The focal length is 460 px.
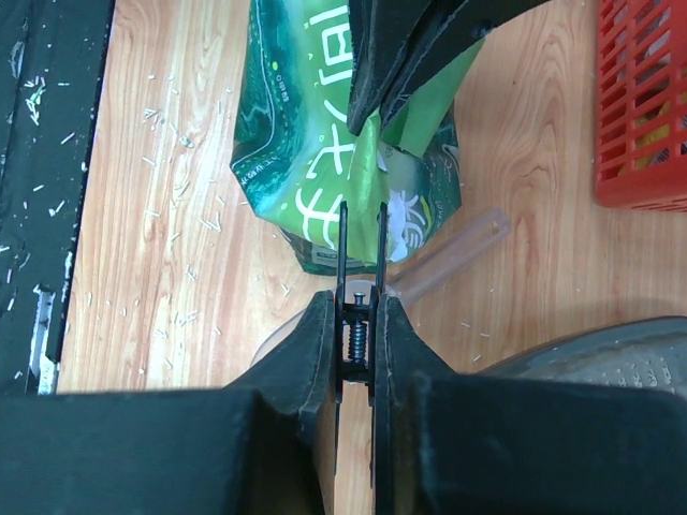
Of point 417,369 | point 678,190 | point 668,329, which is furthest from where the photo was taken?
point 668,329

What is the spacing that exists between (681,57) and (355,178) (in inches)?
8.58

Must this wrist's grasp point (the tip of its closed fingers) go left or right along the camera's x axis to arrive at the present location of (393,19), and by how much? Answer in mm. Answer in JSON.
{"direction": "right", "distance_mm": 19}

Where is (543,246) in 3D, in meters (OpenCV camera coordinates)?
(0.165, -0.009, 0.374)

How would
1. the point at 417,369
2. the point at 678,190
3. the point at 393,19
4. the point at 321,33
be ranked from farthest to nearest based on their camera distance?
the point at 678,190
the point at 321,33
the point at 393,19
the point at 417,369

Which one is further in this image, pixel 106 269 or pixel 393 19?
pixel 106 269

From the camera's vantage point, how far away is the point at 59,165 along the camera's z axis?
14.71 inches

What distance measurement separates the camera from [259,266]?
1.218ft

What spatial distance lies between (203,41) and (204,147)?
0.09 meters

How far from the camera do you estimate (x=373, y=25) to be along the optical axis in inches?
5.92

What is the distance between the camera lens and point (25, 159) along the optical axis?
37.3cm

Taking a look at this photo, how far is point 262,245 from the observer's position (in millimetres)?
372

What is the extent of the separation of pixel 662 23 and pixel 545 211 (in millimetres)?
149

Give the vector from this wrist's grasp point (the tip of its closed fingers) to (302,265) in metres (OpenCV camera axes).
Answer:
(-0.030, -0.011, 0.217)

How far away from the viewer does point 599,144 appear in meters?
0.36

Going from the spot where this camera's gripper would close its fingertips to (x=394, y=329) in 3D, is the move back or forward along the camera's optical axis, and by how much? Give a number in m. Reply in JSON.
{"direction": "back", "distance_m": 0.039}

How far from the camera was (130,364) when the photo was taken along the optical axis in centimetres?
36.6

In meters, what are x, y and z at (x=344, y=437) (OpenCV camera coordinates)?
(0.001, 0.141, 0.363)

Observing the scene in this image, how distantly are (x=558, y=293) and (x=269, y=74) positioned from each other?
0.28 m

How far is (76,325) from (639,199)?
1.415 feet

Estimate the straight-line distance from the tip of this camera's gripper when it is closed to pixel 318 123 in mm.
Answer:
113

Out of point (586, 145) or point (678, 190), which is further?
point (586, 145)

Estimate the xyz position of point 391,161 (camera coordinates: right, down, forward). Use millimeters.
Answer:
(25, -49, 234)

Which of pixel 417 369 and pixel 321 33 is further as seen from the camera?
pixel 321 33

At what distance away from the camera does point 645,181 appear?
295 millimetres

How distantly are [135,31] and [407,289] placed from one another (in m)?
0.31

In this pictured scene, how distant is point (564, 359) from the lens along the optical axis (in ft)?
0.98
